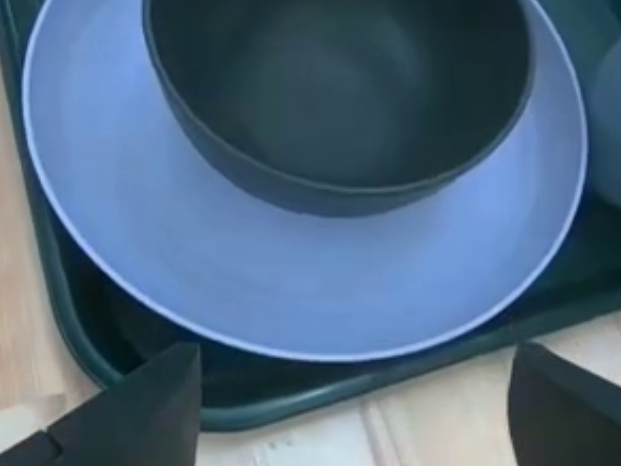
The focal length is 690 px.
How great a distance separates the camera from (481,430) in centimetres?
29.2

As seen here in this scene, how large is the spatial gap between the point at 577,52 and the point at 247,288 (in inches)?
9.25

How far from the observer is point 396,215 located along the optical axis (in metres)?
0.317

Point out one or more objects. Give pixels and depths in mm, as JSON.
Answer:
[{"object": "tray", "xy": [307, 394], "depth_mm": 267}]

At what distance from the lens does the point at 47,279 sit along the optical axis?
0.280 m

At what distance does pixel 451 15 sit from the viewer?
0.992 feet

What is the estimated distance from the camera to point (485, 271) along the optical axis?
30.0 centimetres

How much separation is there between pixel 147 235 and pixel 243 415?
88 mm

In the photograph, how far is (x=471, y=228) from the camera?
317mm

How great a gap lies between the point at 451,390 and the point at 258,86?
159mm

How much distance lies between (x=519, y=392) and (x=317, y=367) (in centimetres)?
18.1

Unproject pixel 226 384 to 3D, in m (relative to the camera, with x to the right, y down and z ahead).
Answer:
(-0.033, 0.060, 0.271)

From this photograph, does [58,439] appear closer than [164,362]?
Yes

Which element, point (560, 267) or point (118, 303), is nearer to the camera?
point (118, 303)

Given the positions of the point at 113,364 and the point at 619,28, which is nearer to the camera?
the point at 113,364

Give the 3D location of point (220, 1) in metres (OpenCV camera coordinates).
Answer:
(-0.039, -0.098, 0.295)

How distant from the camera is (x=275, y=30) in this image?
316mm

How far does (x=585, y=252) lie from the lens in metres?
0.328
